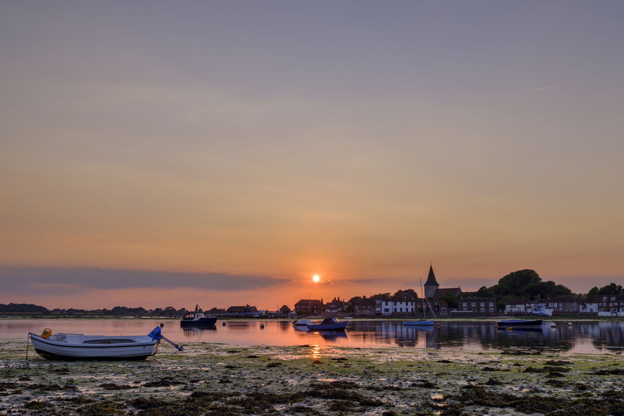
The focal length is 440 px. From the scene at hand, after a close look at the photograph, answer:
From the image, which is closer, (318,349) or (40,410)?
(40,410)

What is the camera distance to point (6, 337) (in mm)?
57938

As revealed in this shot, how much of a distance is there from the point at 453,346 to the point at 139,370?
31.7 metres

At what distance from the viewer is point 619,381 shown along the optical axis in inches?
818

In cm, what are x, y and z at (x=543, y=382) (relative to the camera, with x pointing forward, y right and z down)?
(2116, 1111, 835)

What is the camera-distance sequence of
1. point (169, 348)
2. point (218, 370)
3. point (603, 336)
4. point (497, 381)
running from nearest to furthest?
1. point (497, 381)
2. point (218, 370)
3. point (169, 348)
4. point (603, 336)

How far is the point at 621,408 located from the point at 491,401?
4146 mm

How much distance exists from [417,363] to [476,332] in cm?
5266

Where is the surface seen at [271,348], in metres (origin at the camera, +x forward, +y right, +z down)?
(44.25, -4.03, 14.07)

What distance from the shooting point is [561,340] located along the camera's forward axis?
5738 centimetres

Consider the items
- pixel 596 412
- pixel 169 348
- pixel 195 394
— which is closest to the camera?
pixel 596 412

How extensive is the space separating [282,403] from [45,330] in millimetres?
23223

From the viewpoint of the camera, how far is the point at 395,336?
222ft

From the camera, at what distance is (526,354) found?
122ft

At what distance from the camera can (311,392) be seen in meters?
18.4

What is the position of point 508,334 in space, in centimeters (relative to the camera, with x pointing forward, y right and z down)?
(7312, 3263, 2094)

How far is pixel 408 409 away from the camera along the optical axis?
51.4 feet

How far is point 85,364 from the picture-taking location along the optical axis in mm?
27516

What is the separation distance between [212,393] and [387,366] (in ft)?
43.1

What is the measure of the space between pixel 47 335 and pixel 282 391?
860 inches

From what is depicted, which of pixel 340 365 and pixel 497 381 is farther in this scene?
pixel 340 365

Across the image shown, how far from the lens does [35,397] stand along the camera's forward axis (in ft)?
55.9

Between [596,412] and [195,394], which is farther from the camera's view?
[195,394]
